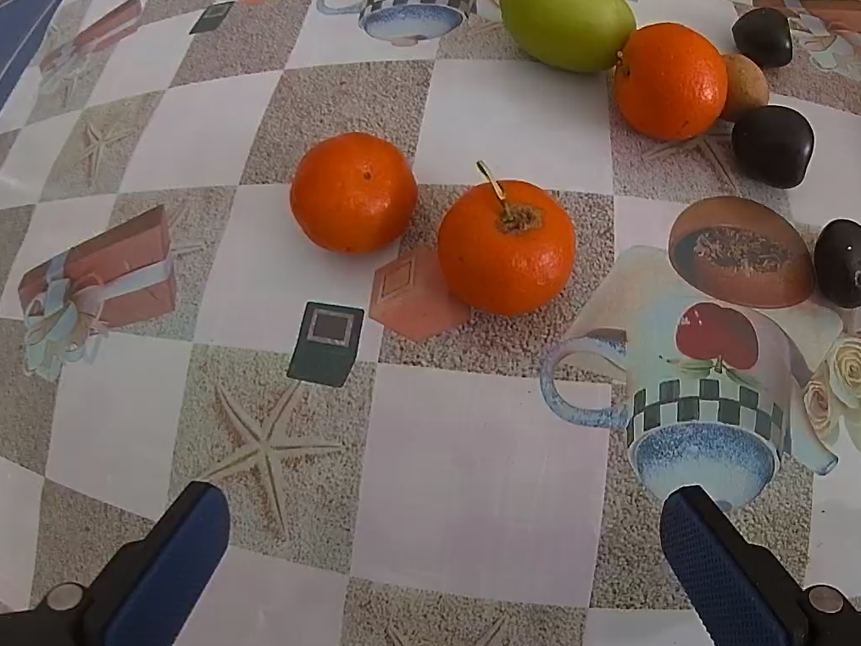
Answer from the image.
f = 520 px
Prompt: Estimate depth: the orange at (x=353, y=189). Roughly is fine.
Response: Roughly 0.14 m

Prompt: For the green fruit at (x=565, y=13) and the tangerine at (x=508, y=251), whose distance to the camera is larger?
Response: The green fruit

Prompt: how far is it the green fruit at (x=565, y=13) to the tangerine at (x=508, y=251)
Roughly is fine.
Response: Roughly 0.09 m

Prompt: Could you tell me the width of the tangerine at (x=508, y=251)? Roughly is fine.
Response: Roughly 0.03 m

